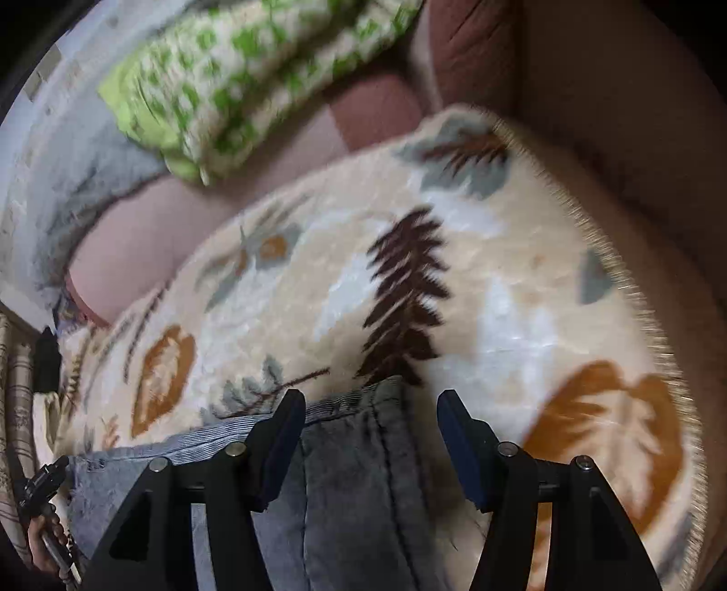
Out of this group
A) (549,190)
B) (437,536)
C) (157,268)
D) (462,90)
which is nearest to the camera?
(437,536)

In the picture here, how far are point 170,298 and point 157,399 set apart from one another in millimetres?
146

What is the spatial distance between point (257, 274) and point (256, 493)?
21.6 cm

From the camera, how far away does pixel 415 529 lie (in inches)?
4.02

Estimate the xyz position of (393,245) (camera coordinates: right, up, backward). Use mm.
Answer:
(19, 54, -198)

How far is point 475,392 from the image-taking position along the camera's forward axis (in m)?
0.135

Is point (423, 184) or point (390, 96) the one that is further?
point (390, 96)

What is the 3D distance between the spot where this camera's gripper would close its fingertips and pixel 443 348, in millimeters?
51

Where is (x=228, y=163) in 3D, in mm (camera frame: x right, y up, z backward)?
(-159, 178, -253)

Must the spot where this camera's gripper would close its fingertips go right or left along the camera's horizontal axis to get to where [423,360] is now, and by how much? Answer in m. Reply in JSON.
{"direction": "right", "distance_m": 0.030}

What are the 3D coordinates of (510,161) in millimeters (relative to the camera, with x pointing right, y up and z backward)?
(131, 146, -204)

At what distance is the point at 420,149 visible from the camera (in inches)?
9.67

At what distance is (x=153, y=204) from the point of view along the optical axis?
29.1 cm

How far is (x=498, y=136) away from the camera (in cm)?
22.3

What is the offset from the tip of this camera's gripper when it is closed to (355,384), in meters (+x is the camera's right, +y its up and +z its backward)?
(-0.009, -0.002, -0.032)

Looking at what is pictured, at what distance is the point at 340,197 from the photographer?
251 millimetres

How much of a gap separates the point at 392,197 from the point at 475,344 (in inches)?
5.73

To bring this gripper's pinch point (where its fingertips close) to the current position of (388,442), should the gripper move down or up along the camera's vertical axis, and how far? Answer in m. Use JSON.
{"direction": "down", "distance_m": 0.027}

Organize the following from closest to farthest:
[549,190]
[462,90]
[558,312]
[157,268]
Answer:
[558,312], [549,190], [462,90], [157,268]

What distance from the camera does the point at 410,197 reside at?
0.707ft

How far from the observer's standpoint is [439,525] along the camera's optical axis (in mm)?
103

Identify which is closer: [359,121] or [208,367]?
[208,367]

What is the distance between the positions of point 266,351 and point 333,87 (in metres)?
0.299

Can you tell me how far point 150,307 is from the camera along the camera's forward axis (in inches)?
12.82

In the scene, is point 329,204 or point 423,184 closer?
point 423,184

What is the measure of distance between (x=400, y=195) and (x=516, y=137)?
158mm

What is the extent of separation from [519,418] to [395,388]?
6.9 centimetres
